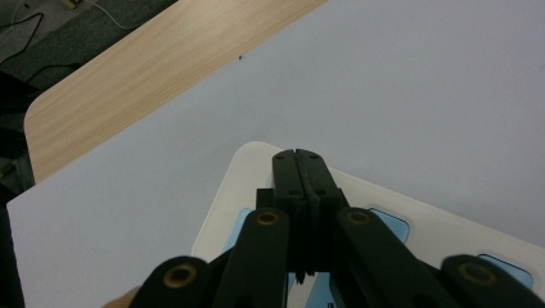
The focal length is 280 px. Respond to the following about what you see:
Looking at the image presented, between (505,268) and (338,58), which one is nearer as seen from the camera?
(505,268)

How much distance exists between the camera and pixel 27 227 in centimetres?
19.2

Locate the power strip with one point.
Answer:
(257, 186)

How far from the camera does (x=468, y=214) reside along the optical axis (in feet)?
0.43

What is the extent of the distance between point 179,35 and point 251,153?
0.498 feet

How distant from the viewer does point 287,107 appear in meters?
0.17

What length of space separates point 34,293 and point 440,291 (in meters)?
0.23

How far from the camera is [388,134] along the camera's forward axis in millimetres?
149

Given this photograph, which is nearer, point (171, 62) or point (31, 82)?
point (171, 62)

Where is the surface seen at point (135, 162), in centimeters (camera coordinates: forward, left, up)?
(18.4, 9.1, -0.5)

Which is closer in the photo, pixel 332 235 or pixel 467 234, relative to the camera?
pixel 332 235

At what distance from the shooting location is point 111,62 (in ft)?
0.79

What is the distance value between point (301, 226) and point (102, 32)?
147.7 centimetres

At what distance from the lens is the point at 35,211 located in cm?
19.4

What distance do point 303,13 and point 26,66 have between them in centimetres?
163.0

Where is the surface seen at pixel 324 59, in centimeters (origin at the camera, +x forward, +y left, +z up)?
(16.9, -3.1, 5.7)

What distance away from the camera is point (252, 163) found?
132 millimetres

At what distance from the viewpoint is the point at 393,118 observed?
0.494 ft
